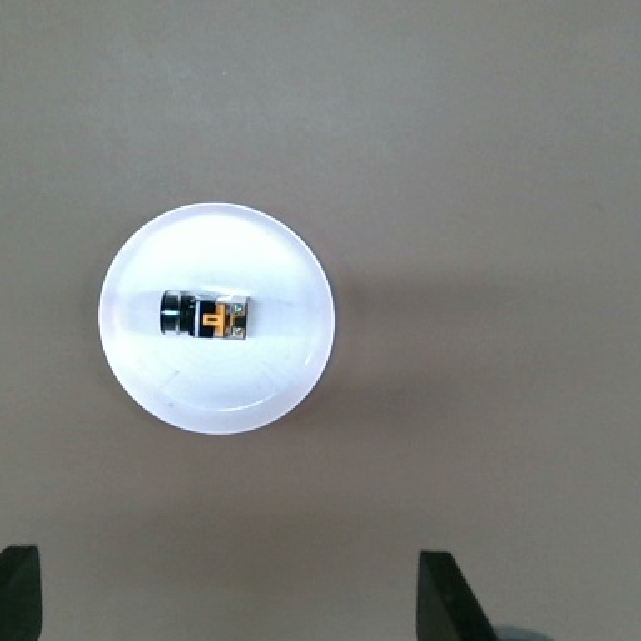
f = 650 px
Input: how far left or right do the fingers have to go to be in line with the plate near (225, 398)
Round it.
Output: Just about 1 in to the left.
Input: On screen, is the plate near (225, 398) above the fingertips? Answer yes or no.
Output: Yes.
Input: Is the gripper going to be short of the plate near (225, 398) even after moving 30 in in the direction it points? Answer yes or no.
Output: No.
